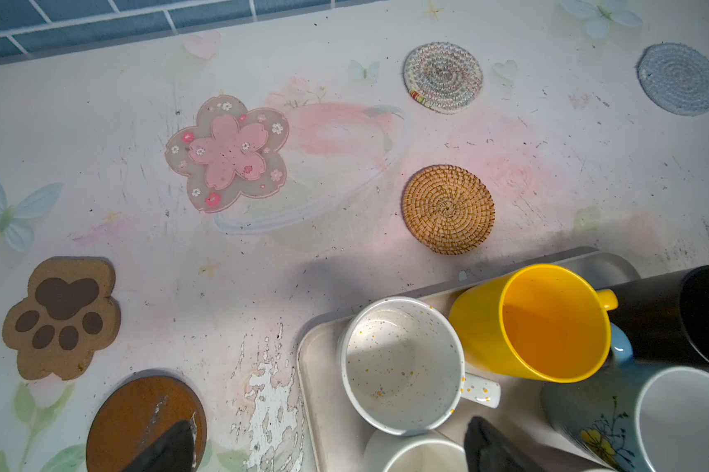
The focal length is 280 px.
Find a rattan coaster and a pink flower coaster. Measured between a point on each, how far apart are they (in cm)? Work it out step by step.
Rattan coaster: at (446, 203), depth ≈ 32.9 cm
Pink flower coaster: at (223, 153), depth ≈ 34.5 cm
Offset across the image ≈ 27.8 cm
Depth offset = 34.5 - 32.9 = 1.6 cm
Straight-line distance = √(offset across the image² + depth offset²) = √(27.8² + 1.6²) = 27.8 cm
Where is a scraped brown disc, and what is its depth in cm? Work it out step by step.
Location: (152, 402)
Opposite edges: (87, 439), (205, 419)
Span in the image = √((205 - 87)² + (439 - 419)²) = 120 px
Real span ≈ 11.5 cm
Depth = focal length · real span / span in the image = 280 · 11.5 / 120 = 26.8 cm
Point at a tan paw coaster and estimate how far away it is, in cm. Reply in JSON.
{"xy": [64, 323], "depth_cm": 29.5}
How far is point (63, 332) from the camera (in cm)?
29.2
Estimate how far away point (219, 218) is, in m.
0.326
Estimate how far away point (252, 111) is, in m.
0.360
